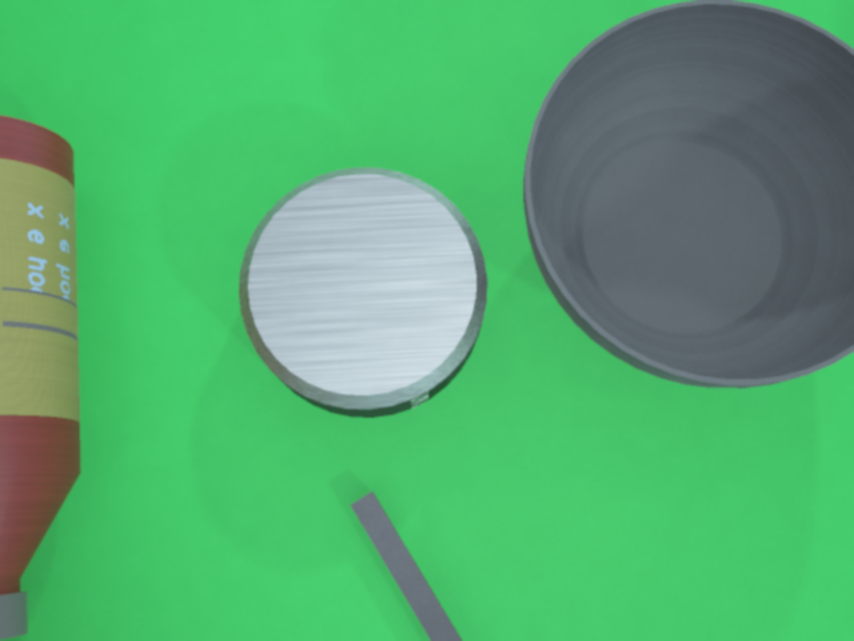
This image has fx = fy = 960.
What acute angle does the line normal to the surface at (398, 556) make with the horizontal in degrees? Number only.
90

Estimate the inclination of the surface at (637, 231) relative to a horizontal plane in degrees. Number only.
0

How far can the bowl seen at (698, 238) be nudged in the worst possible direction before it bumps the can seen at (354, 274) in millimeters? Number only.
17

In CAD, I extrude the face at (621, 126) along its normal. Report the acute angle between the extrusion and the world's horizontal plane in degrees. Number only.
42

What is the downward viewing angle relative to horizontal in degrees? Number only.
78

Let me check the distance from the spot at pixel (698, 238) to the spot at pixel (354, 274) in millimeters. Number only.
130

